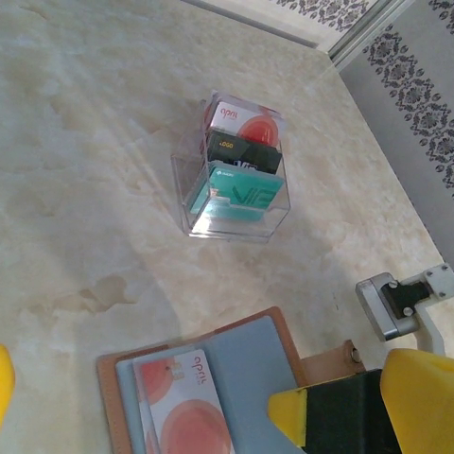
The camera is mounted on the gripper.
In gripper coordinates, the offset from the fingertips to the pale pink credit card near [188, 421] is 5 millimeters to the left, 162 millimeters down and 105 millimeters forward.
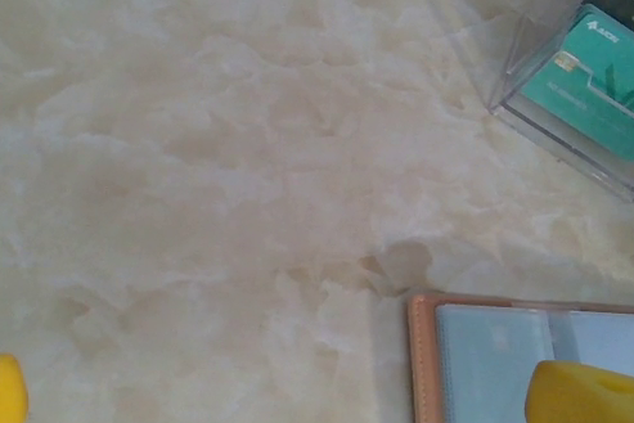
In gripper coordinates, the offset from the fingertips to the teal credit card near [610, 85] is 187 millimeters to the right, 6 millimeters up and 213 millimeters forward.
